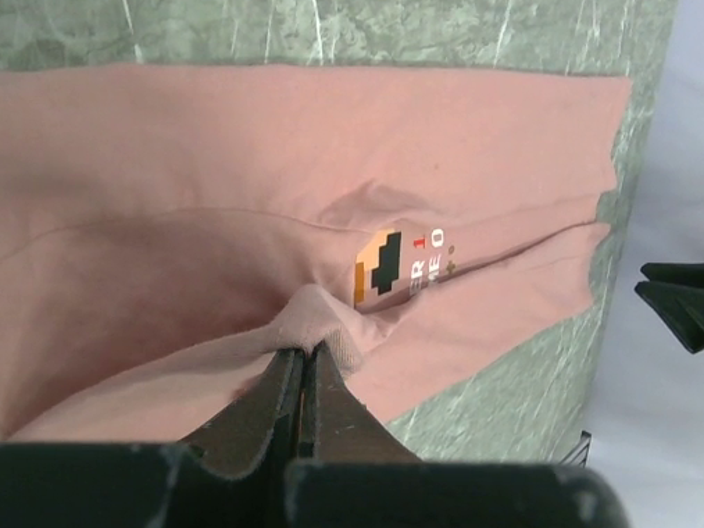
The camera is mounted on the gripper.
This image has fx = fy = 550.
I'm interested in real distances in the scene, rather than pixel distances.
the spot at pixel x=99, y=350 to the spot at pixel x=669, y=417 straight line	78.7 centimetres.
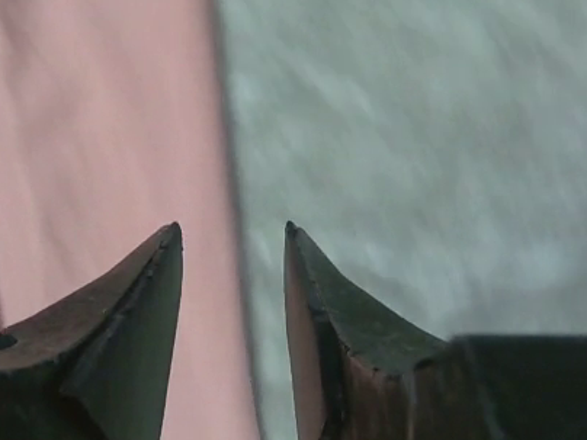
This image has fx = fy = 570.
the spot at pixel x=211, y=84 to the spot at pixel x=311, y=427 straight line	17.6 centimetres.
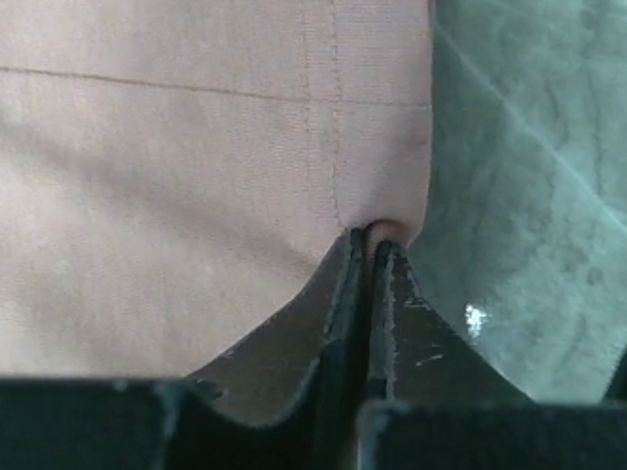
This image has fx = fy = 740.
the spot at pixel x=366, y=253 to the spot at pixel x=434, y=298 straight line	3.6 centimetres.
